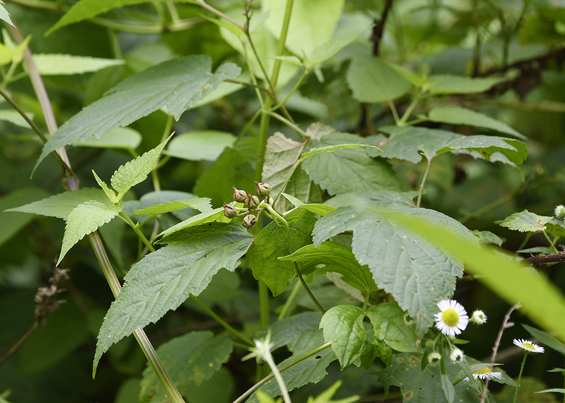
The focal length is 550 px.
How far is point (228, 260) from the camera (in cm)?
23.2
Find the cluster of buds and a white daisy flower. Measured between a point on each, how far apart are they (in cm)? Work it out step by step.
Cluster of buds: at (248, 203), depth ≈ 23.3 cm
White daisy flower: at (451, 317), depth ≈ 22.2 cm
Difference in the image plane ≈ 9.4 cm
Depth difference = 23.3 - 22.2 = 1.1 cm
Total distance = √(difference in the image plane² + depth difference²) = √(9.4² + 1.1²) = 9.5 cm
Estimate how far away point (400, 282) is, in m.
0.210
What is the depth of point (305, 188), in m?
0.311
